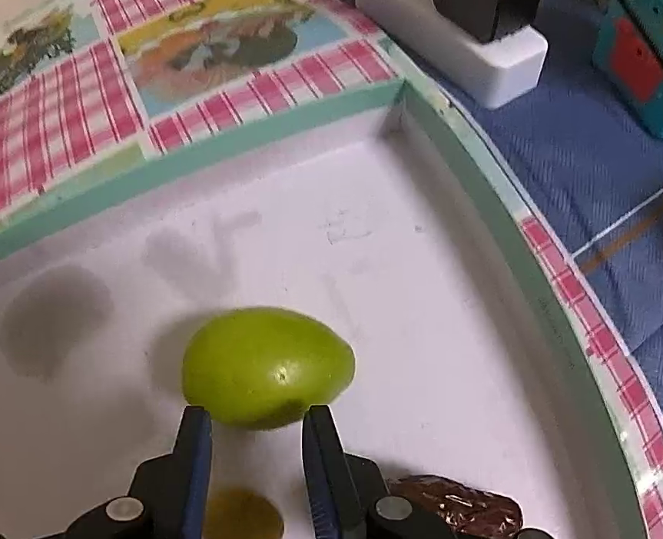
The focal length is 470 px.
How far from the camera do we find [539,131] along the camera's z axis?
211 mm

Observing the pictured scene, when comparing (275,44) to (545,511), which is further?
(275,44)

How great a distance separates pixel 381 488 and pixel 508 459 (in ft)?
0.278

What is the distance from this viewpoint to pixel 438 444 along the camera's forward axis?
5.91 inches

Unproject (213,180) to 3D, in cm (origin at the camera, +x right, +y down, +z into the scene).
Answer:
(-4.7, -3.7, 18.7)

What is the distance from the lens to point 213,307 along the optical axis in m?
0.172

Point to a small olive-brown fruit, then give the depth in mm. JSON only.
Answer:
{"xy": [243, 520], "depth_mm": 127}

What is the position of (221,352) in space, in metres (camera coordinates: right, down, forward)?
(-0.031, 0.024, 0.131)

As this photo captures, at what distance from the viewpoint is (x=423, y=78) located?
0.219m

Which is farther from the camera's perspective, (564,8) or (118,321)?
(564,8)

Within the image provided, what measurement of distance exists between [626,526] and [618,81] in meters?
0.227

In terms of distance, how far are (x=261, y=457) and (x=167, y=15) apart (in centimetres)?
28.0

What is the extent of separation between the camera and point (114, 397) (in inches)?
6.22

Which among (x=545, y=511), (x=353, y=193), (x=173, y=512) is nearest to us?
(x=173, y=512)

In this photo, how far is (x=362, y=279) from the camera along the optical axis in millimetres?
176

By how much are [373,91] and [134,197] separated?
106 mm

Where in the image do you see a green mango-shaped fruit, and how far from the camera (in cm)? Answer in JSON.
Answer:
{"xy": [266, 376], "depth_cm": 12.9}

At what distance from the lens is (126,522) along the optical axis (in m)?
0.065

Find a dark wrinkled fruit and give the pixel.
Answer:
(456, 510)

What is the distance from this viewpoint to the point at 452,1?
200mm
